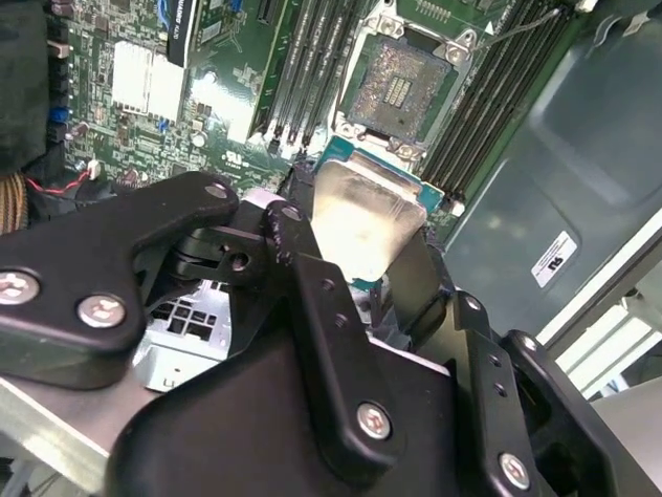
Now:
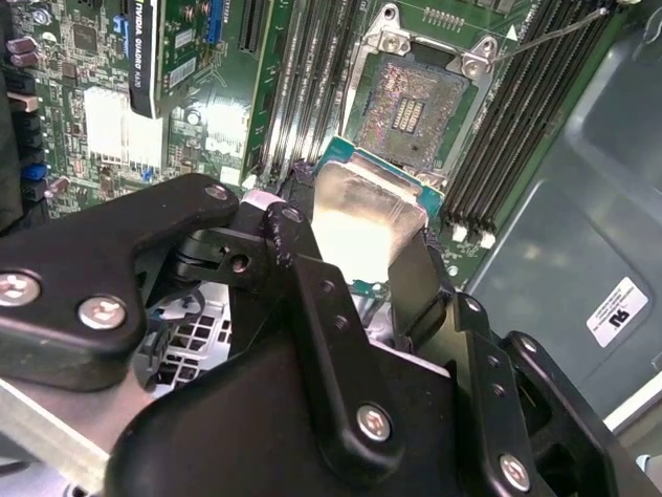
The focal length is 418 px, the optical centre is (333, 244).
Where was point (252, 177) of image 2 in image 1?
[258, 135]
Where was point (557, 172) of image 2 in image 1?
[520, 151]
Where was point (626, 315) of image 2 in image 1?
[561, 260]
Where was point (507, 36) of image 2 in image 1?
[485, 30]
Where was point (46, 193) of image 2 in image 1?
[67, 135]
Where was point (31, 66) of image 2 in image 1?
[67, 17]
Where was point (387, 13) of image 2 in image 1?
[386, 0]
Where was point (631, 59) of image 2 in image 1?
[583, 59]
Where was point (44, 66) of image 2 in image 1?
[79, 18]
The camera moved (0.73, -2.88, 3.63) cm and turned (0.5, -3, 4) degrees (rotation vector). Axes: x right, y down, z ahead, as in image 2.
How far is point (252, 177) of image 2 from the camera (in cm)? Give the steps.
Same point in image 1: (258, 135)
Lens distortion: small
With the camera's turn undone = (258, 135) rotated by (-0.5, 3, -4) degrees = (273, 144)
Disparity in y = 144 − 177 = -33 px
Pixels from centre = 144 − 244 = -100 px
Depth = (focal length × move down − pixels from centre × move ahead) ÷ disparity = (418 × (-2.88) − (-100) × 3.63) ÷ (-33) = (-1203.84 − (-363)) ÷ (-33) = -840.84 ÷ (-33) = 25.5 cm
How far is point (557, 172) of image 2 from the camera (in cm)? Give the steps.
Same point in image 1: (520, 151)
Lens distortion: small
With the camera's turn undone = (520, 151) rotated by (-0.5, 3, -4) degrees = (539, 139)
Disparity in y = 139 − 172 = -33 px
Pixels from centre = 139 − 244 = -105 px
Depth = (focal length × move down − pixels from centre × move ahead) ÷ disparity = (418 × (-2.88) − (-105) × 3.63) ÷ (-33) = (-1203.84 − (-381.15)) ÷ (-33) = -822.69 ÷ (-33) = 24.9 cm
